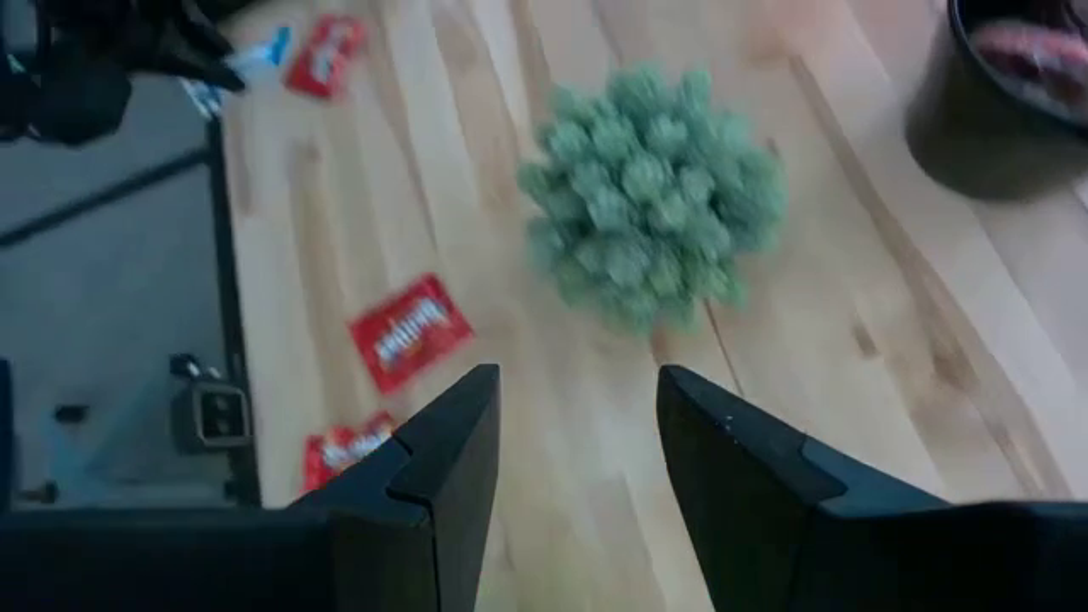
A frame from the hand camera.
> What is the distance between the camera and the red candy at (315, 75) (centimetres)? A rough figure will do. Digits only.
51
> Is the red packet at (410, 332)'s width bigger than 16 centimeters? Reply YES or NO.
NO
